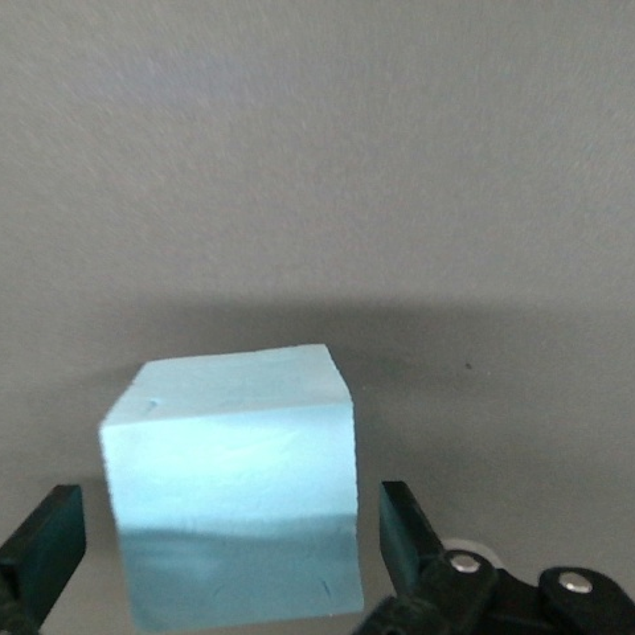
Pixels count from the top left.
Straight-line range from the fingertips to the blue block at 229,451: 2.2 inches.
